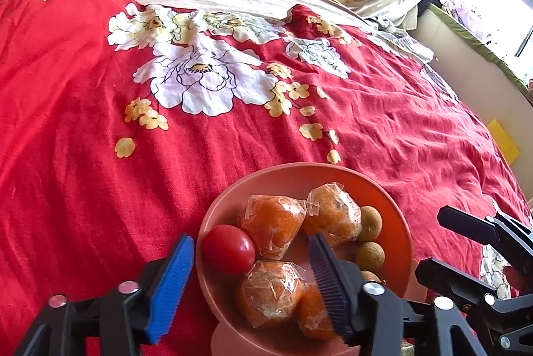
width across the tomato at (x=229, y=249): 31 mm
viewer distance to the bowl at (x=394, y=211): 176 mm
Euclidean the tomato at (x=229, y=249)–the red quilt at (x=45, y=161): 161 mm
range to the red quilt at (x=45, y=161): 152 mm
